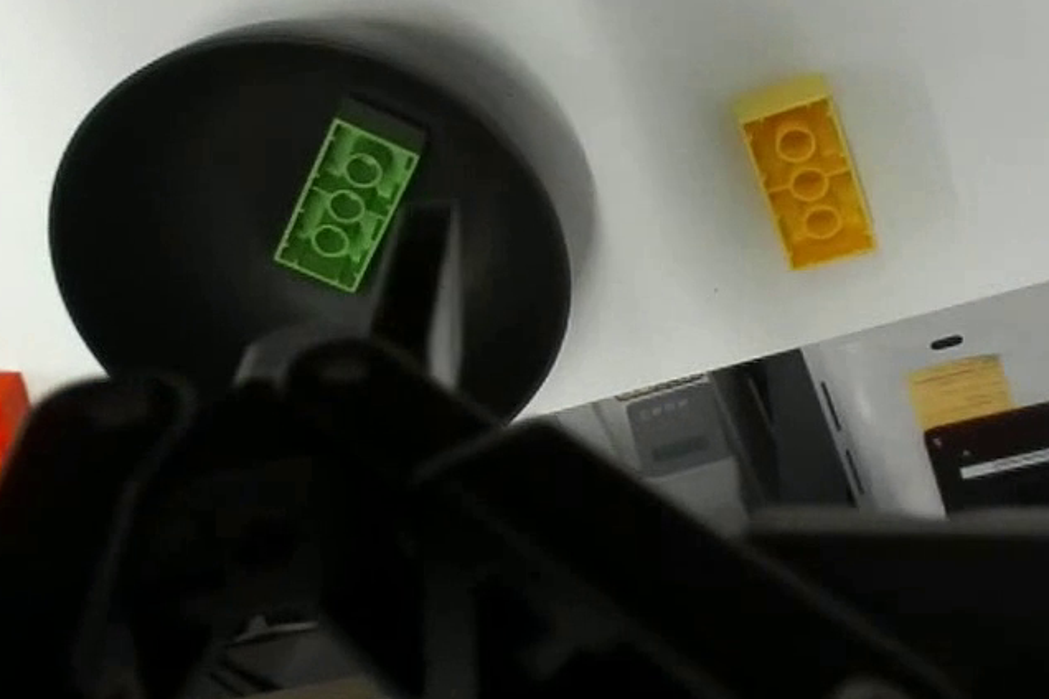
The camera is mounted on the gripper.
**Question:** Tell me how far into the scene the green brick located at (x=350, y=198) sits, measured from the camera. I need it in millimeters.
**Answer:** Roughly 435 millimetres.

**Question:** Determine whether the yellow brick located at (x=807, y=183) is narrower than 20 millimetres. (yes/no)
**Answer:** No.

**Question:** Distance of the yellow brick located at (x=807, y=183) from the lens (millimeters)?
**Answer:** Roughly 424 millimetres.

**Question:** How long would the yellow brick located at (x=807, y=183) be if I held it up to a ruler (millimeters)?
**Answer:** Roughly 67 millimetres.

